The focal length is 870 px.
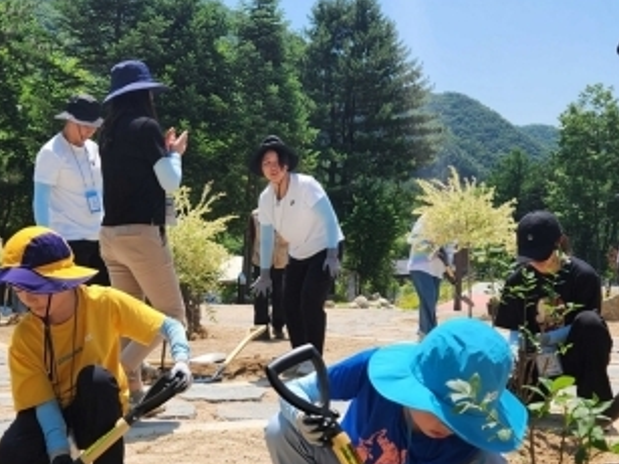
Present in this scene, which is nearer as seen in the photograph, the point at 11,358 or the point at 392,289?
the point at 11,358

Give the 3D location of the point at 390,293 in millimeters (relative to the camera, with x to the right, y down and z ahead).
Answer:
(3448, 2689, 37785)

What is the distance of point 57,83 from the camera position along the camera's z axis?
2914 cm

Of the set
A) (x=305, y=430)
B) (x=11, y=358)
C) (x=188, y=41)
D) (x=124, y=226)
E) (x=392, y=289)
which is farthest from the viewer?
(x=392, y=289)

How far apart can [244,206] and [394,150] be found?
14.0m

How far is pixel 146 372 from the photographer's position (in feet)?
20.8

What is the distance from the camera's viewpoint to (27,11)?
30070mm

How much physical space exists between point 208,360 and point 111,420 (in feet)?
11.2

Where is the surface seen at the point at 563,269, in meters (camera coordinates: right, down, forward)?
(1.40, 0.21, 4.93)

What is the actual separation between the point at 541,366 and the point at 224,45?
2821cm

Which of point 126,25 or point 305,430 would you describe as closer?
point 305,430

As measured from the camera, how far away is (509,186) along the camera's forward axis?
69.7m

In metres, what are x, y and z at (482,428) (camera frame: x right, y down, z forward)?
(0.44, 0.50, 2.20)

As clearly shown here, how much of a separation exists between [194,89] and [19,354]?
26775mm

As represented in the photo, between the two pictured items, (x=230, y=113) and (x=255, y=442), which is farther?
(x=230, y=113)

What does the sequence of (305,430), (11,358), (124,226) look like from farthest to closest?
(124,226) > (11,358) > (305,430)

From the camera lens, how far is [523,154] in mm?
70953

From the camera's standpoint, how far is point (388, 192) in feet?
134

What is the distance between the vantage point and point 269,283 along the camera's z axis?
820 cm

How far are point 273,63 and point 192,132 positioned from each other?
5833 millimetres

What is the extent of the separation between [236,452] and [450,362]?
2.13 m

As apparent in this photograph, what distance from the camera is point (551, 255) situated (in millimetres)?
4785

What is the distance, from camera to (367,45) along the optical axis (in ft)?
144
